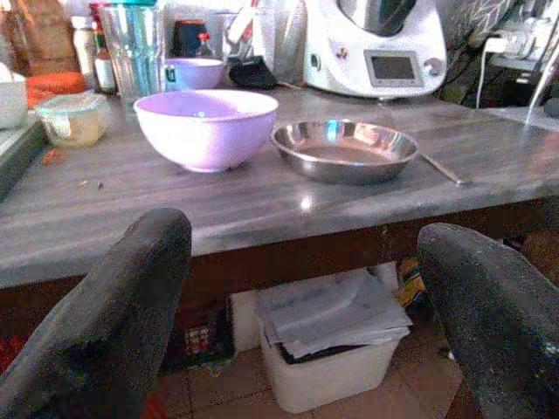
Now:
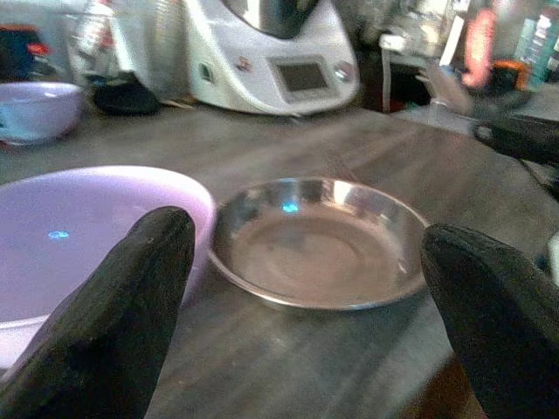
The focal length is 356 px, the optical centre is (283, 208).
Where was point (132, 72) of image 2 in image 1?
[260, 57]
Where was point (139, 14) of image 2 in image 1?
[274, 14]
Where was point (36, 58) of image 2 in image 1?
[201, 43]
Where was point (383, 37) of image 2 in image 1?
[489, 40]
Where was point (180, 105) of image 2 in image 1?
[292, 86]
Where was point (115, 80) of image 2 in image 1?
[248, 62]
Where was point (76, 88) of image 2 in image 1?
[220, 62]
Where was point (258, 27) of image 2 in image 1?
[361, 26]
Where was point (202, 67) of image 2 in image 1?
[312, 56]
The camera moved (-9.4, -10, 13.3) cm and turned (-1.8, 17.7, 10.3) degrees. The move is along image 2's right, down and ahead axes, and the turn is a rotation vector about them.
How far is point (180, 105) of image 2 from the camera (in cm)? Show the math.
In image 1: (292, 86)
Lens distortion: small
Corrected for the turn = (292, 86) rotated by (1.8, -17.7, -10.3) degrees = (154, 77)
Parallax in y = 77 - 105 = -28 px
Pixels from centre = 77 - 208 = -131 px
Depth = (focal length * move down - pixels from centre * move ahead) / parallax = (356 * (-10) - (-131) * 13.3) / (-28) = (-3560 - (-1742.3)) / (-28) = -1817.7 / (-28) = 64.9 cm
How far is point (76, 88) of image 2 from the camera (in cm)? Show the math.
In image 1: (220, 62)
Lens distortion: small
Corrected for the turn = (220, 62) rotated by (1.8, -17.7, -10.3) degrees = (63, 56)
Parallax in y = 56 - 88 = -32 px
Pixels from centre = 56 - 208 = -152 px
Depth = (focal length * move down - pixels from centre * move ahead) / parallax = (356 * (-10) - (-152) * 13.3) / (-32) = (-3560 - (-2021.6)) / (-32) = -1538.4 / (-32) = 48.1 cm
